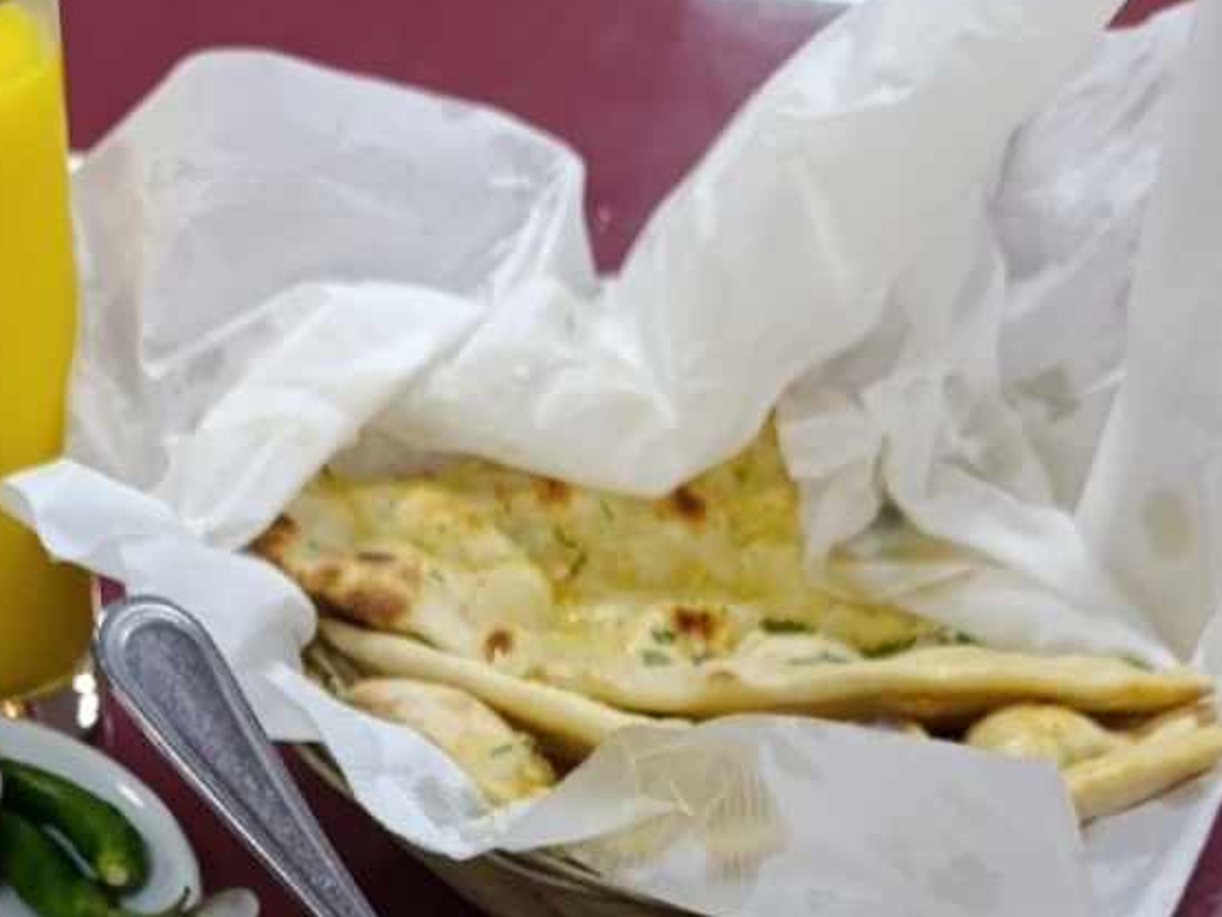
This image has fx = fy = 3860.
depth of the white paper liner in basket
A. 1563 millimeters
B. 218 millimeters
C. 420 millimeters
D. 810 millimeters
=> D.
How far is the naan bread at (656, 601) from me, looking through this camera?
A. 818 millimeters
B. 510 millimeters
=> A.
